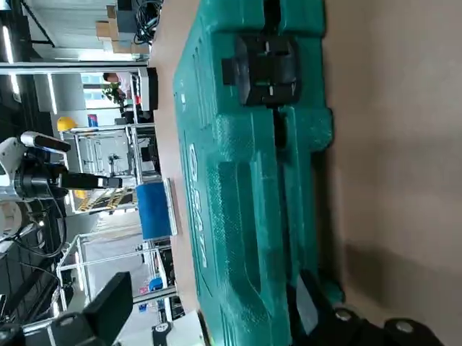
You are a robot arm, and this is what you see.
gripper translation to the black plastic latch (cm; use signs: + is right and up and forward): [+2.9, +12.0, +4.3]
